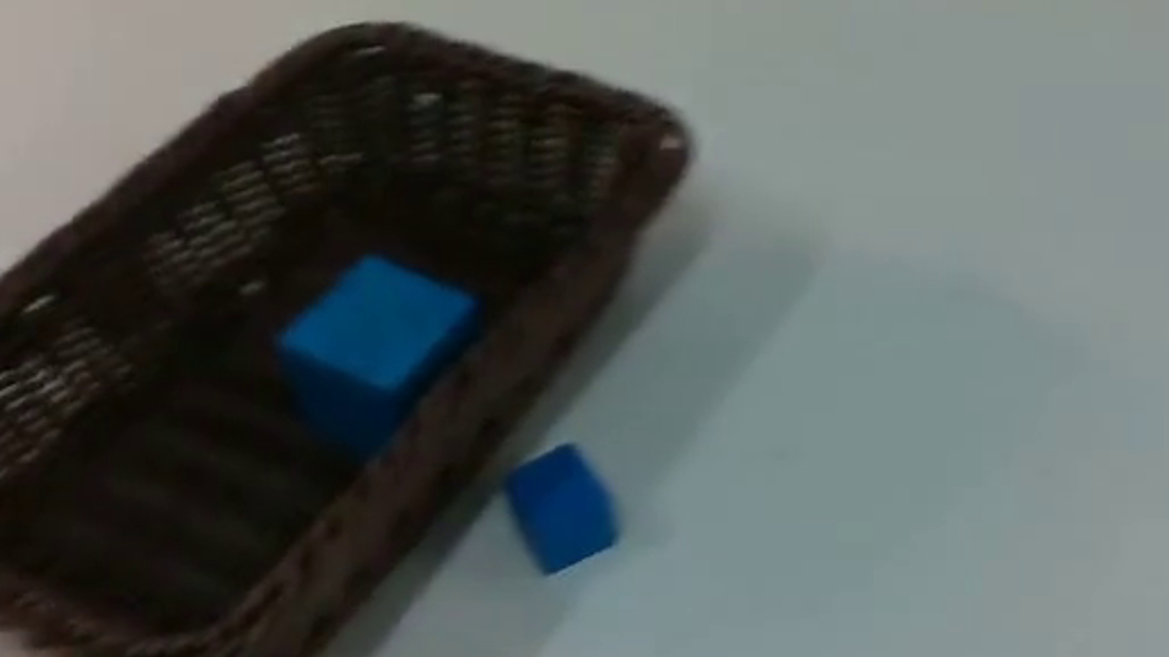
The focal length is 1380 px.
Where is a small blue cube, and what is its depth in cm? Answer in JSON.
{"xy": [360, 355], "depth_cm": 47.8}
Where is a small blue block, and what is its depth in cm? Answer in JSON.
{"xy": [562, 510], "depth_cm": 47.6}
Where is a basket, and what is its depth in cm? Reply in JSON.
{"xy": [189, 539], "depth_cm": 50.4}
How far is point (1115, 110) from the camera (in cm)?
63.9
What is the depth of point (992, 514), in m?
0.494
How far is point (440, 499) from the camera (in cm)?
49.8
